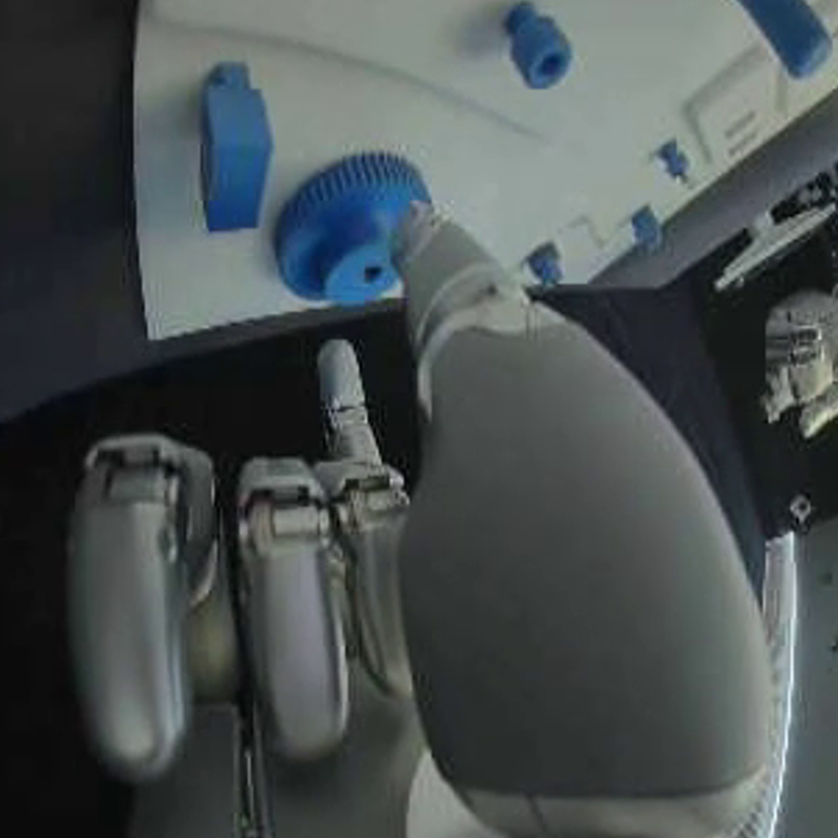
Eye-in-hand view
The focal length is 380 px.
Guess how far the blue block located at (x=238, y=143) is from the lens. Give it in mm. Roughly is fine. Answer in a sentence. From where the picture was taken, the blue block located at (x=238, y=143) is about 56 mm away.
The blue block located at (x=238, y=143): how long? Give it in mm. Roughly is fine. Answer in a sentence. The physical length of the blue block located at (x=238, y=143) comes to roughly 29 mm.
